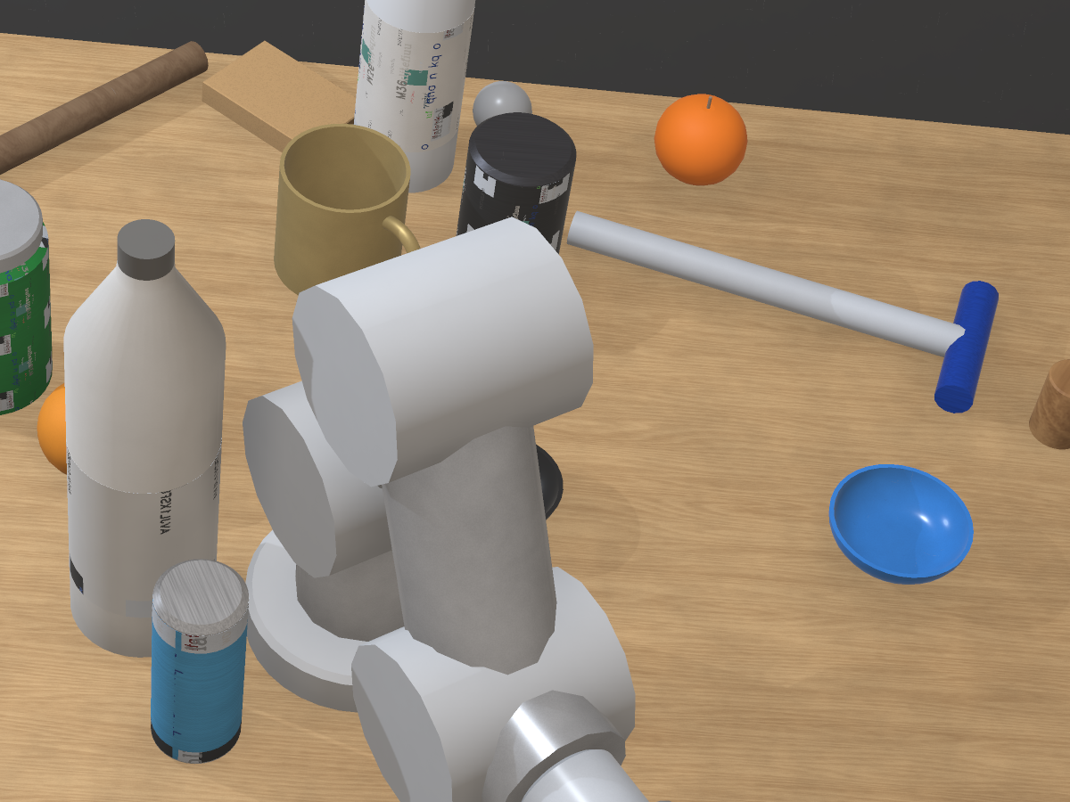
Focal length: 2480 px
Prompt: Find the distance between the box @ <276, 96> and the camera. (Unit: m) Leave out the unit.
Response: 1.83

Prompt: For this image, determine the depth of point <579, 716>. (Unit: m) Leave out the unit.
Response: 1.33

Prompt: what's the real distance the hammer @ <815, 300> to the box @ <276, 96>
(Unit: m) Leave out the unit.
Response: 0.42

Prompt: What's the distance from my viewpoint to point <106, 427>, in m? Leave out the unit.
Response: 1.35

Prompt: If you measured from the camera, how much farther would the can @ <518, 175> be than the bottle @ <140, 437>, in m? Leave out the unit.
Response: 0.32

